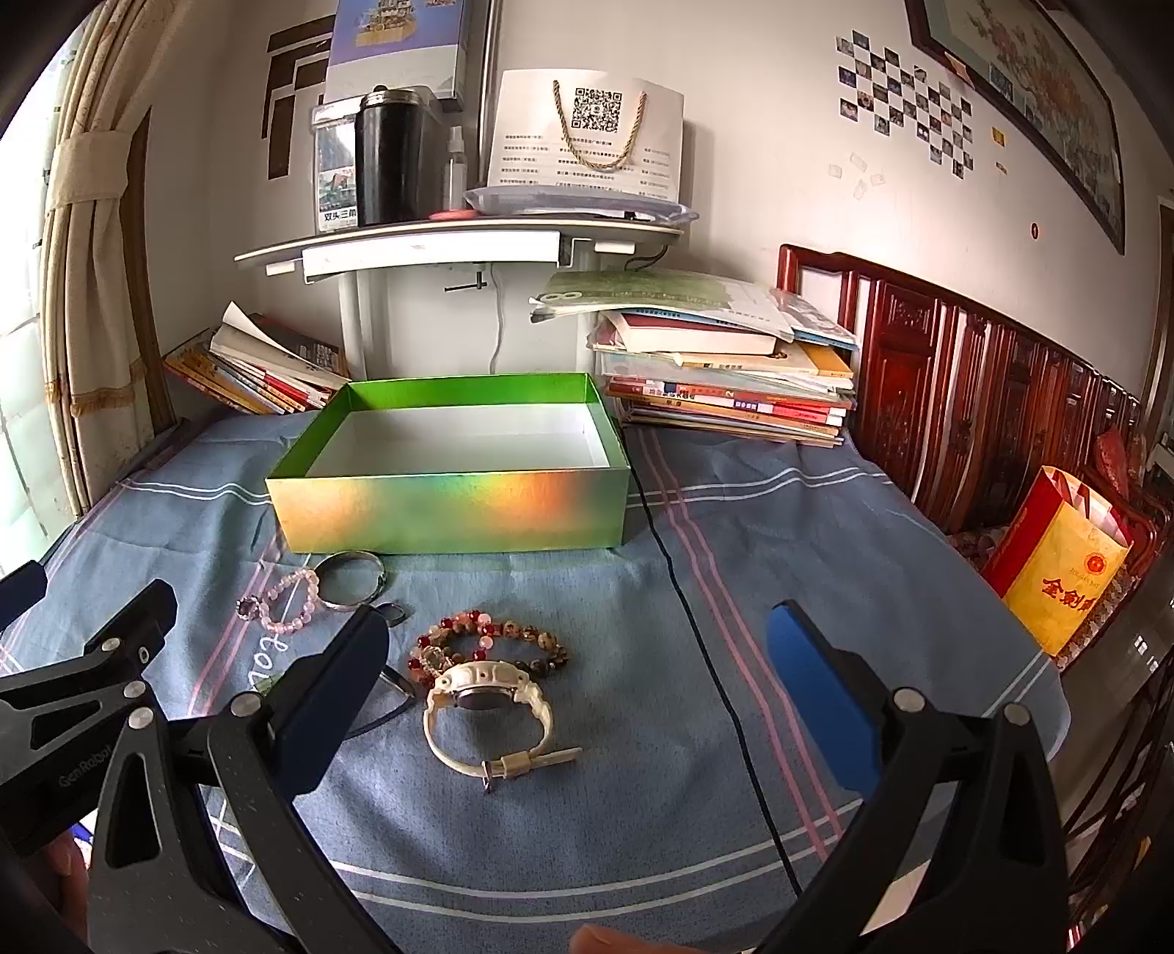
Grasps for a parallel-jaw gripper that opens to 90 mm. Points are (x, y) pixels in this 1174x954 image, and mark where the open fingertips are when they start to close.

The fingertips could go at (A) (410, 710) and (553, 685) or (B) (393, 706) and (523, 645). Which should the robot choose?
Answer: A

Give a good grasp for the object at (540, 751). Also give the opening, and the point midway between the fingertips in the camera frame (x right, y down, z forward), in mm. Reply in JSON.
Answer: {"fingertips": [[409, 742], [569, 712]], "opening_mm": 87, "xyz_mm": [-47, 130, 205]}

